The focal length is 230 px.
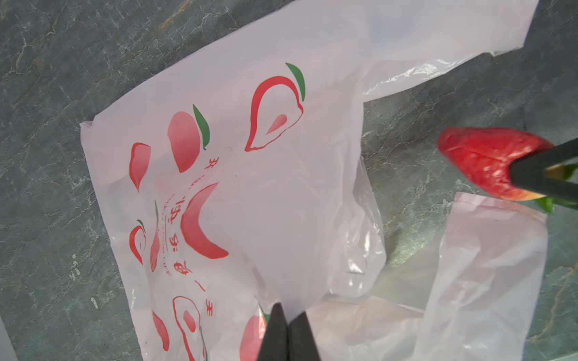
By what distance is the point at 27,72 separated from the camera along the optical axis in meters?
0.31

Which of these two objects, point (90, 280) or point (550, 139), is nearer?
point (550, 139)

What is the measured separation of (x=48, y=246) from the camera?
31.7 centimetres

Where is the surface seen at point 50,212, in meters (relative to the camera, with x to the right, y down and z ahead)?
(-0.339, 0.043, 0.314)

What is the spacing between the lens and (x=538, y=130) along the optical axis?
258 mm

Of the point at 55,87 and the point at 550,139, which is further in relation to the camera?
the point at 55,87

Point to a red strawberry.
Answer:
(480, 165)

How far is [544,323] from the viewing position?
0.27m

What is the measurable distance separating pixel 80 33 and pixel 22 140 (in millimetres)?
165

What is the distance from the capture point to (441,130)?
26.6cm

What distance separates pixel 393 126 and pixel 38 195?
486 mm

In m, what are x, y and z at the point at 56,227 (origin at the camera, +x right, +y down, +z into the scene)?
(-0.331, 0.062, 0.314)

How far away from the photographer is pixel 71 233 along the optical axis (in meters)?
0.31

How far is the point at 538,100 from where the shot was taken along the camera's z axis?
0.842ft

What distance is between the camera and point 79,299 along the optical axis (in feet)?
1.04

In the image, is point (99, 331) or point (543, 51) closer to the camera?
point (543, 51)

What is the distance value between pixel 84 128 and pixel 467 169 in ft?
1.44

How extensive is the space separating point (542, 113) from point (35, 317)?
69.9 centimetres
